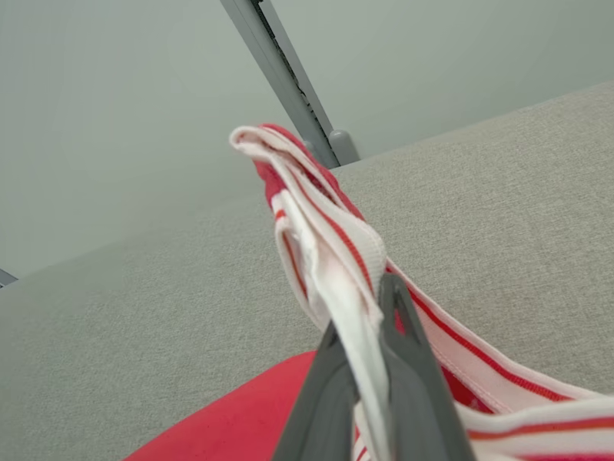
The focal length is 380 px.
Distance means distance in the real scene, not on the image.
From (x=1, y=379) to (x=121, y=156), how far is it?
499 millimetres

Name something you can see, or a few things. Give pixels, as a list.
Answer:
- band (329,253)

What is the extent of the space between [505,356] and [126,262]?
420 millimetres

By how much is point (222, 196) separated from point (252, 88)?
0.272 metres

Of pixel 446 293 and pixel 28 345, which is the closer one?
pixel 446 293

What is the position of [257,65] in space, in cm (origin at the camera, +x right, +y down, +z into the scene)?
(-8.3, -27.5, 64.1)

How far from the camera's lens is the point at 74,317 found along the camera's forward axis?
42.9 cm

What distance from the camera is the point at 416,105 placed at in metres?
0.648

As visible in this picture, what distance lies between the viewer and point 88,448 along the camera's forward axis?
0.289 m

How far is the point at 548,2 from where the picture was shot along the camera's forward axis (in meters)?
0.497

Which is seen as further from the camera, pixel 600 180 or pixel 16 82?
pixel 16 82

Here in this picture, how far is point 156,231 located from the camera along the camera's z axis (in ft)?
1.639

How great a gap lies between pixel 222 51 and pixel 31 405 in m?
0.527

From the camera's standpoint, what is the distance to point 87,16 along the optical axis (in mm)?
616

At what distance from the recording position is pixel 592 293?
0.189 m

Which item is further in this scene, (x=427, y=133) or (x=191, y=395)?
(x=427, y=133)

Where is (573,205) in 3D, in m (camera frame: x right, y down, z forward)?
(0.179, -0.017, 0.232)

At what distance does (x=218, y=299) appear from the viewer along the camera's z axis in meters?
0.328
